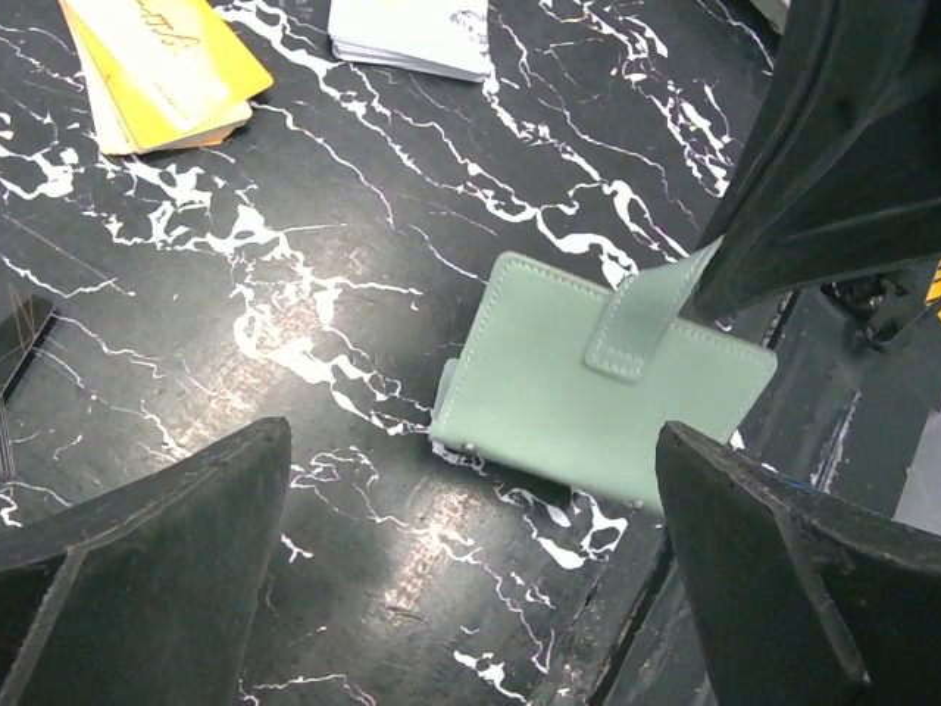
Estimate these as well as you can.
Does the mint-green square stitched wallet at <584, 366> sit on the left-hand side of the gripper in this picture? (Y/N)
N.
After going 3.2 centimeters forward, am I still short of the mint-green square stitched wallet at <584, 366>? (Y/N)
Y.
